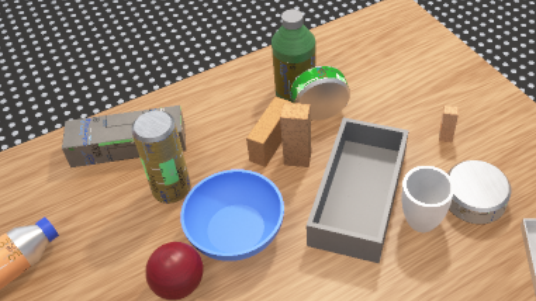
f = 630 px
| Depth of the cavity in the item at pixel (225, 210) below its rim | 4cm |
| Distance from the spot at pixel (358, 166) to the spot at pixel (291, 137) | 11cm |
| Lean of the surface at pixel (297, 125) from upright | 1 degree |
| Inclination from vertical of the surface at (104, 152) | 0 degrees |
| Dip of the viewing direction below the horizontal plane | 50 degrees |
